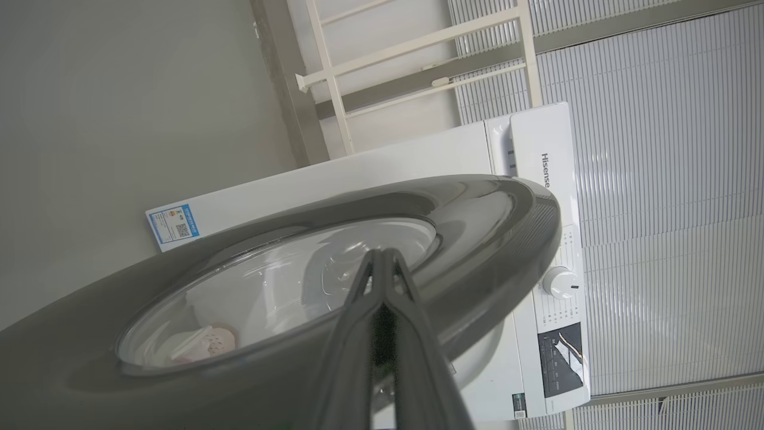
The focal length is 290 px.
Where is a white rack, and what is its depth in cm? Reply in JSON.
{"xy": [523, 17], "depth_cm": 98.6}
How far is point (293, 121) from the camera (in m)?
1.16
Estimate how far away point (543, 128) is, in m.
0.43
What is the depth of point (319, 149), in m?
1.25
